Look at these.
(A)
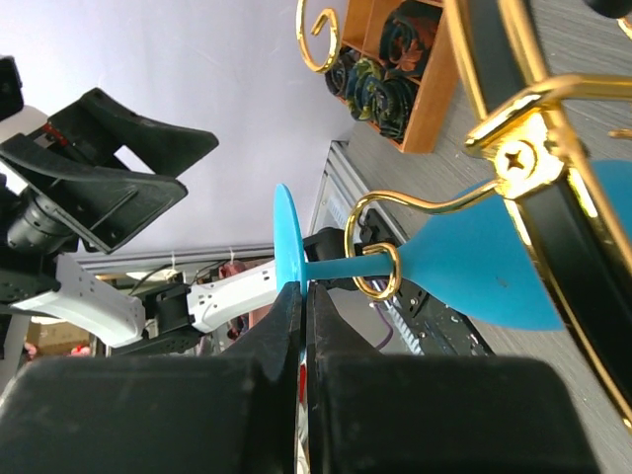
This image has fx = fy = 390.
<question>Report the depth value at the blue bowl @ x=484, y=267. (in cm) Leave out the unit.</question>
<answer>15.8</answer>
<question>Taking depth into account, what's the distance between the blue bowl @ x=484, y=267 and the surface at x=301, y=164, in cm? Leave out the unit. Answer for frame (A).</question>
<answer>71.1</answer>
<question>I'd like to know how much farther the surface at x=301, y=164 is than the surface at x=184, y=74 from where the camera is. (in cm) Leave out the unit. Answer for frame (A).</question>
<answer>19.8</answer>
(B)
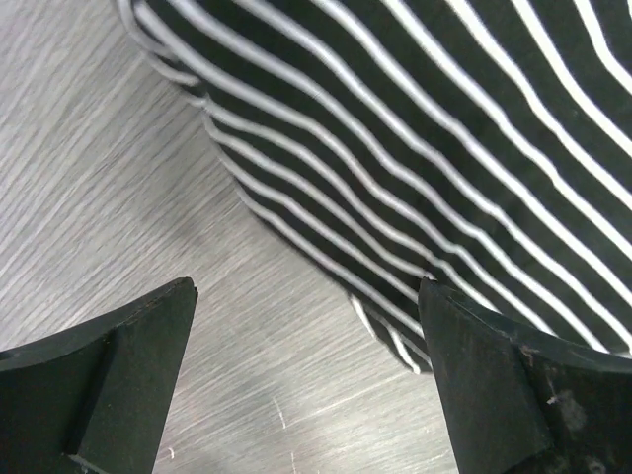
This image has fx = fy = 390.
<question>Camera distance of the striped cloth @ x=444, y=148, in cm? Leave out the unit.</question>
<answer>12.4</answer>
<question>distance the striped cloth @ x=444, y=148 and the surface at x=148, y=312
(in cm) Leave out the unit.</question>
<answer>10.3</answer>
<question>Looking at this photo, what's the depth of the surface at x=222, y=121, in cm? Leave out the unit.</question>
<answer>13.5</answer>
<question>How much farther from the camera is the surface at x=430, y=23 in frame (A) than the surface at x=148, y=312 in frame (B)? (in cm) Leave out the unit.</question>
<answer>32.7</answer>
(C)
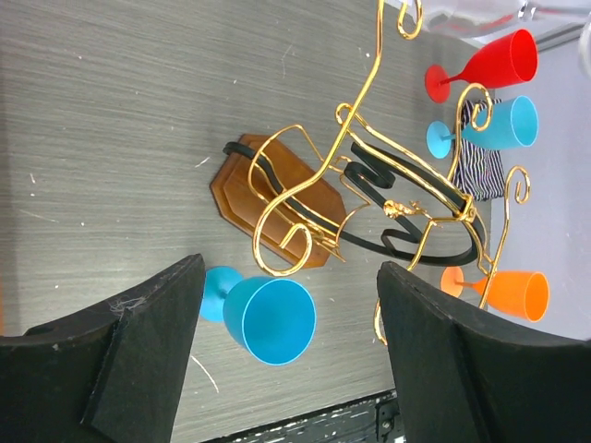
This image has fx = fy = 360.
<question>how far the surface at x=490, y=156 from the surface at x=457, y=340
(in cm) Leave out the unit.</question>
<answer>82.2</answer>
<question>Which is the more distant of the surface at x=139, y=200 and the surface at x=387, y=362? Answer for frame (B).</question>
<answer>surface at x=387, y=362</answer>
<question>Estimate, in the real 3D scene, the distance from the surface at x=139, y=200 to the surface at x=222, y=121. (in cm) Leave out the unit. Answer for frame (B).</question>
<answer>5.3</answer>
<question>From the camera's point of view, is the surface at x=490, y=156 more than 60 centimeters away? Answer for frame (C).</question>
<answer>yep</answer>
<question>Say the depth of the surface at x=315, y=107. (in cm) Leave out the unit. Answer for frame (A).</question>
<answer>75.9</answer>
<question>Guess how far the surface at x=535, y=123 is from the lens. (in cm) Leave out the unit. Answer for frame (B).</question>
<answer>11.6</answer>
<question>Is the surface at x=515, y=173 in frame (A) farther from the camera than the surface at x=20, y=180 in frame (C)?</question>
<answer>nope</answer>
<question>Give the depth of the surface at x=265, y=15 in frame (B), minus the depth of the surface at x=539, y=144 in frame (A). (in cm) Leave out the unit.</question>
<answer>3.9</answer>
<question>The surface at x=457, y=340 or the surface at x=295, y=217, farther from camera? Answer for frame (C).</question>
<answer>surface at x=295, y=217</answer>
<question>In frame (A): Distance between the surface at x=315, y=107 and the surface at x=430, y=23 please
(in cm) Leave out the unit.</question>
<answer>34.7</answer>
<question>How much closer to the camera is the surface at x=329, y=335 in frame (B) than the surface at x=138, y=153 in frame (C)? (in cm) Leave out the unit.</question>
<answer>24.9</answer>
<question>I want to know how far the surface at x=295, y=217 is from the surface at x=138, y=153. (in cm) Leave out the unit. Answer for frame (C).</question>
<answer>22.5</answer>
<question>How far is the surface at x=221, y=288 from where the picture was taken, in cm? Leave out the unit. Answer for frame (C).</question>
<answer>48.0</answer>
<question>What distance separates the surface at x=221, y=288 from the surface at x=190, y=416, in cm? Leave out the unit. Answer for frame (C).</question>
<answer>17.3</answer>
